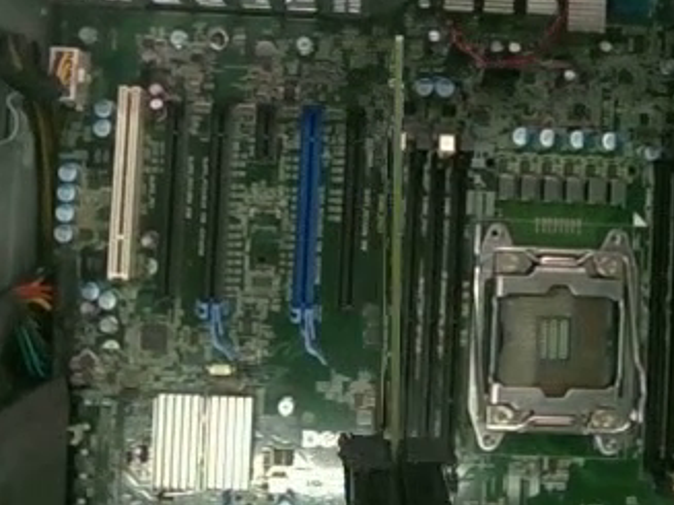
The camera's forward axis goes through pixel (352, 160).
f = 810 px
Identify the square silver processor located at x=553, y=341 and give its position relative to the camera as x, y, z in meters, using the axes x right, y down, z forward.
=> [0.091, 0.083, 0.369]
